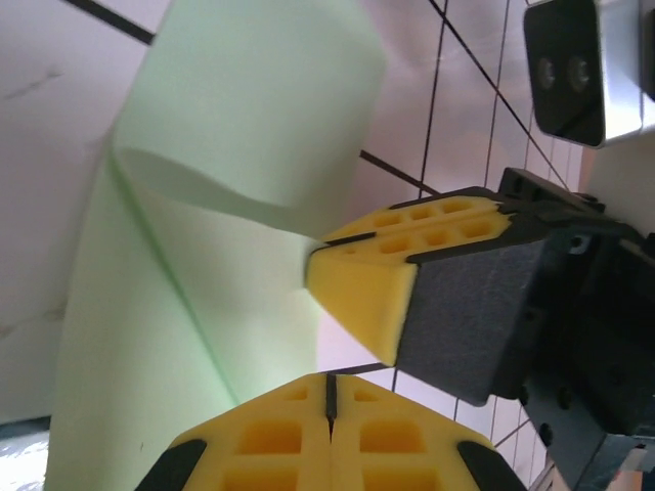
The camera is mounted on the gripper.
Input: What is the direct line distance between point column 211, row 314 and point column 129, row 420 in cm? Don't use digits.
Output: Four centimetres.
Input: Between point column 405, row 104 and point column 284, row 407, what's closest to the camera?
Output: Point column 284, row 407.
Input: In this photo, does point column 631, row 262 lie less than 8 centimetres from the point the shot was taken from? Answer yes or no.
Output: No.
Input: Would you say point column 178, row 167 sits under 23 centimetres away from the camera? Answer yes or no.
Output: Yes.
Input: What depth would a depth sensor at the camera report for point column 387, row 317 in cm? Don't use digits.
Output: Twelve centimetres.
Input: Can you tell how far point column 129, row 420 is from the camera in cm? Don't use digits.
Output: Eleven centimetres.
